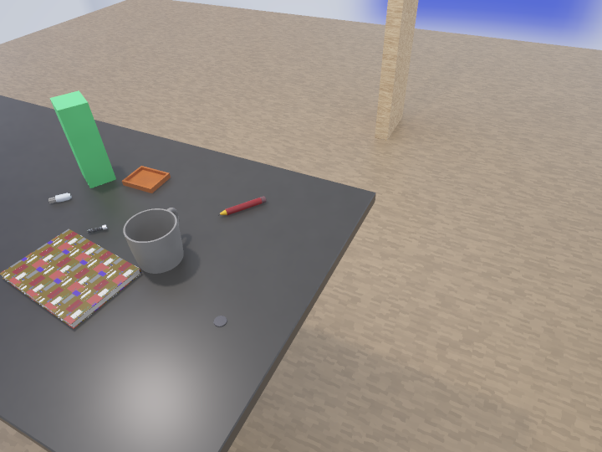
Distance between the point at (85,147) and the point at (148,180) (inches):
5.9
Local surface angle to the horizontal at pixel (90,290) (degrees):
0
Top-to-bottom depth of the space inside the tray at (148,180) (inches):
0.3
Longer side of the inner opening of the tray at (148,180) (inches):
3.0
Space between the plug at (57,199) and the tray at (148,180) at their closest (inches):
4.5
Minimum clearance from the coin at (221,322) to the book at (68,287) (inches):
7.5
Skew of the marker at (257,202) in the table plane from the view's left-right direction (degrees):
28
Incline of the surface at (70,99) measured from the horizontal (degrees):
0
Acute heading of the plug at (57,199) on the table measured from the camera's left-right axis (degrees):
22
